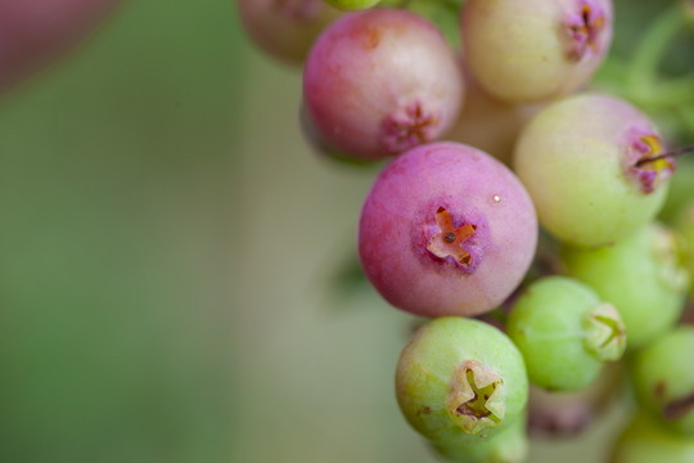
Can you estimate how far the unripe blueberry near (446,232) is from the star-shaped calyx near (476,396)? 0.4 in
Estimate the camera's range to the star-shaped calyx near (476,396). 3.5 in
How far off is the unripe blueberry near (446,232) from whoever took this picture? 3.5 in
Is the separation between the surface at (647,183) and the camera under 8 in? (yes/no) yes
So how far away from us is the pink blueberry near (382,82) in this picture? 3.8 in
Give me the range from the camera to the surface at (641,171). 3.8 in
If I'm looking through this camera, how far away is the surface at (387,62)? 3.8 in
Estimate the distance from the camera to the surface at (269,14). 4.2 in
